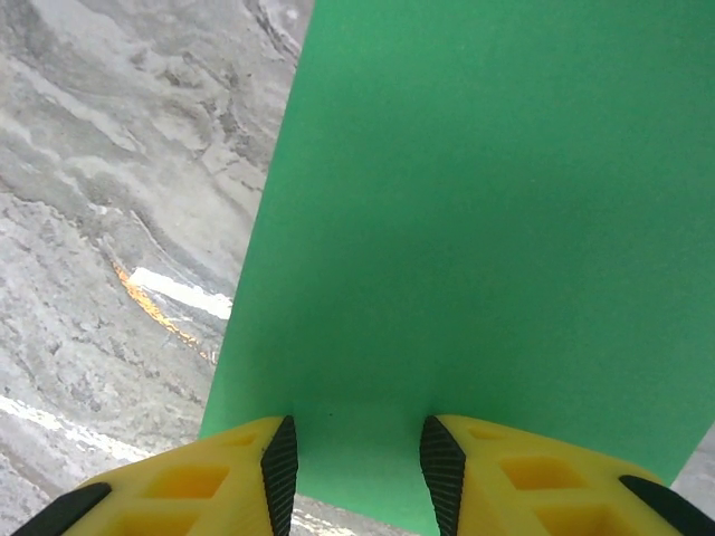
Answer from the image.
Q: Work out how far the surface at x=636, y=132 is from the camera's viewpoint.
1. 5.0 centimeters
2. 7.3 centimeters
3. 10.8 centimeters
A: 2
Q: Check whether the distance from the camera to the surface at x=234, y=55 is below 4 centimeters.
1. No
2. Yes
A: 1
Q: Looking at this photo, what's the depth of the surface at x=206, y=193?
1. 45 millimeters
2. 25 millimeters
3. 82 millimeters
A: 3
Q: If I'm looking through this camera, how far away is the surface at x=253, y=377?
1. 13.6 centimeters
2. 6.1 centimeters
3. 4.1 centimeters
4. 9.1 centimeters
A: 4
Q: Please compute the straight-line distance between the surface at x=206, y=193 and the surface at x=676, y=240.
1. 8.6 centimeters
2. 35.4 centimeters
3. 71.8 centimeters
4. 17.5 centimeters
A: 1
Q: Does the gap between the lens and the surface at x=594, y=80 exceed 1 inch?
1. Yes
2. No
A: 1
